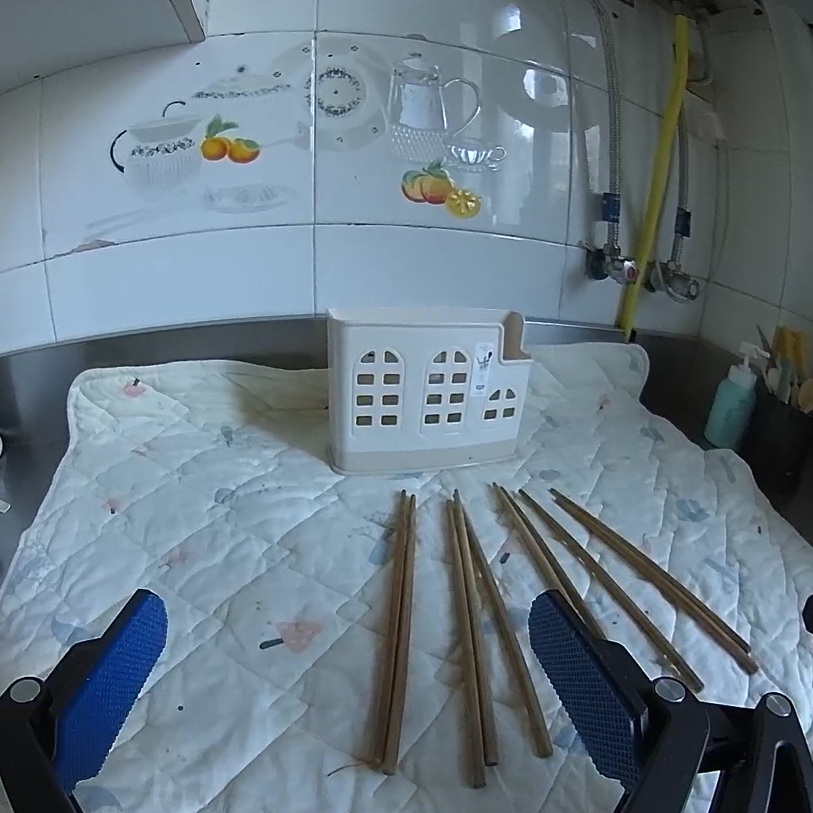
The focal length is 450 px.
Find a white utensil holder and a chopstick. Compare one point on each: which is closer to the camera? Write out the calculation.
White utensil holder: pixel (427, 384), depth: about 38.4 cm
Chopstick: pixel (562, 534), depth: about 33.4 cm
Compare the depths: 33.4 < 38.4
Closer to the camera: chopstick
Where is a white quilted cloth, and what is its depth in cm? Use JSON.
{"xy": [195, 487], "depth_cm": 39.6}
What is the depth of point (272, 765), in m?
0.18
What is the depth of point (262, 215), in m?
0.44
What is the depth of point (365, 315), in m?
0.40
